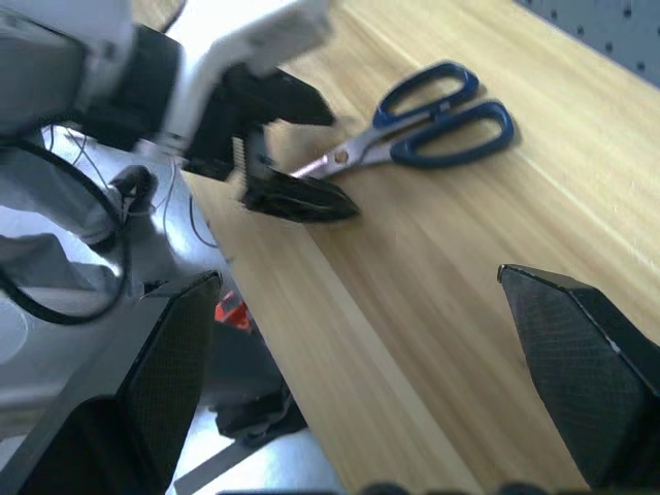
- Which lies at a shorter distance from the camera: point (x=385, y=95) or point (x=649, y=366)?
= point (x=649, y=366)
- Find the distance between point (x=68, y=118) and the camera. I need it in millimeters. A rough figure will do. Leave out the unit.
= 182
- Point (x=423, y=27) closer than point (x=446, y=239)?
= no
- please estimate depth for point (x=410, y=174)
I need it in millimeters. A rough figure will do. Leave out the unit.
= 250
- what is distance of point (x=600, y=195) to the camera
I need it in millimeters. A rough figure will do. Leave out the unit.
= 219
